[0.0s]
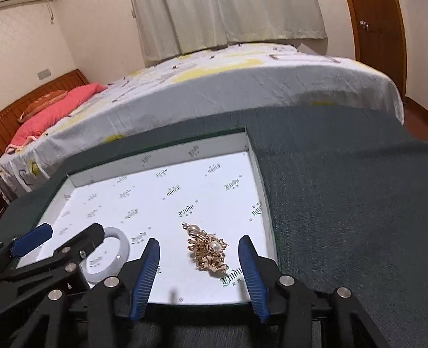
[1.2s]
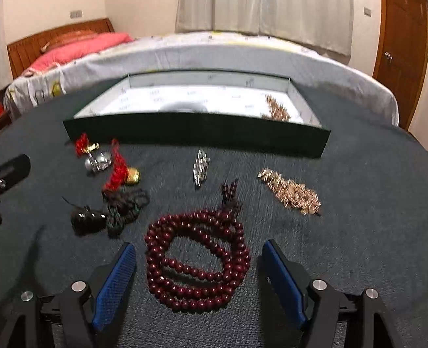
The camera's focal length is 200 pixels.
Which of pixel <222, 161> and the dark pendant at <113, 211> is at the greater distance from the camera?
Pixel <222, 161>.
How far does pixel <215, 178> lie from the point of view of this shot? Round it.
0.17 m.
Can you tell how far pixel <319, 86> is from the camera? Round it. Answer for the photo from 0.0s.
0.40 m.
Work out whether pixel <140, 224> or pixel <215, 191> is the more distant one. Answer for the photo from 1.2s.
Pixel <215, 191>.
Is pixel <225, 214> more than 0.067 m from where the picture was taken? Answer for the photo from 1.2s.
Yes.
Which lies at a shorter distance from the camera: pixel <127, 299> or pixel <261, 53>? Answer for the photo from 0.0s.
Pixel <127, 299>.
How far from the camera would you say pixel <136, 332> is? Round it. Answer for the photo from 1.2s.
0.08 m.
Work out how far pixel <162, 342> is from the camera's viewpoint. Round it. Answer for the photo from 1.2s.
0.08 m.
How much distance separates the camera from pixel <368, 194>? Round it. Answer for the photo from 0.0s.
0.17 m.
